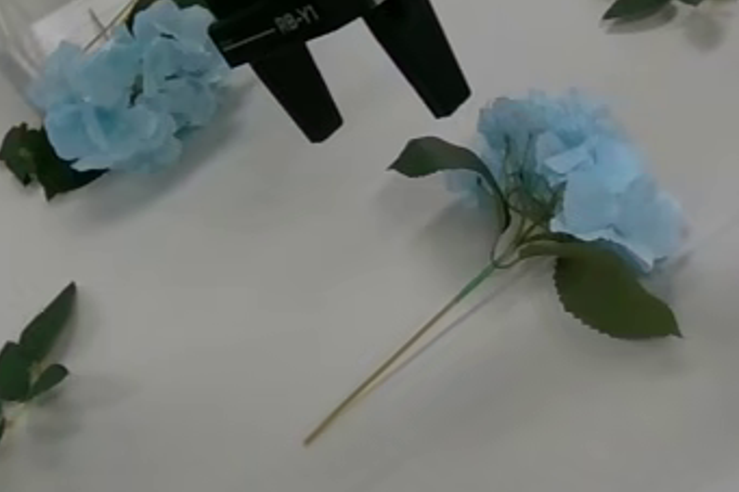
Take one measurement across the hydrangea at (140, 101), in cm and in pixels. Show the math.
Real size ≈ 11.4 cm
Opposite edges: (111, 37), (168, 163)
Size in the image = √((168 − 111)² + (163 − 37)²) = 138 px
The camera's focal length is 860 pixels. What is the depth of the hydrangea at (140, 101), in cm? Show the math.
Depth = focal length × real size ÷ size in the image = 860 × 11.4 ÷ 138 = 71.0 cm
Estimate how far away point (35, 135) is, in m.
0.779
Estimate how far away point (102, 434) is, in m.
0.572
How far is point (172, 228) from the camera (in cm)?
68.4
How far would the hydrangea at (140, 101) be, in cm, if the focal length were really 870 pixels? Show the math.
Depth = focal length × real size ÷ size in the image = 870 × 11.4 ÷ 138 = 71.9 cm
